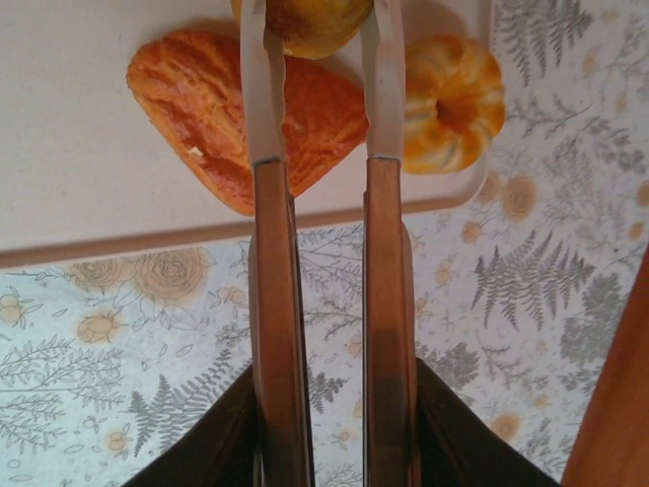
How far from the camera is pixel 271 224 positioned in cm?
8.2

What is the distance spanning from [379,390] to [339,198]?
21.3 cm

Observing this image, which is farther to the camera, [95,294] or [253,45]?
[95,294]

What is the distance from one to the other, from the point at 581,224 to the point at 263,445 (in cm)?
40.6

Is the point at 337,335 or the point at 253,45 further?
the point at 337,335

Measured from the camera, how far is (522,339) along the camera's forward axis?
1.259ft

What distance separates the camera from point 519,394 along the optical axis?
400mm

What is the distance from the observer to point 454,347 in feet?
1.157

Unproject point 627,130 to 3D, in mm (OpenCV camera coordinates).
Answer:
(290, -112, 375)

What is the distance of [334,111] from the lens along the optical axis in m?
0.223

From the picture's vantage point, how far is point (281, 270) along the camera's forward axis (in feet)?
0.262

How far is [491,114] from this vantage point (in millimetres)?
257

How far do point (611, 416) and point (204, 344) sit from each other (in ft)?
1.611

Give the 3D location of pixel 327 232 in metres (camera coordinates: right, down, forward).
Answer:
(0.001, -0.010, 0.284)

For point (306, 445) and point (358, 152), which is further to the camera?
point (358, 152)

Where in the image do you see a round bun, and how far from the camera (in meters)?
[304,36], 0.110 meters

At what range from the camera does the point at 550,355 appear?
1.327 feet

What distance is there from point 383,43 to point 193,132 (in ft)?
0.492
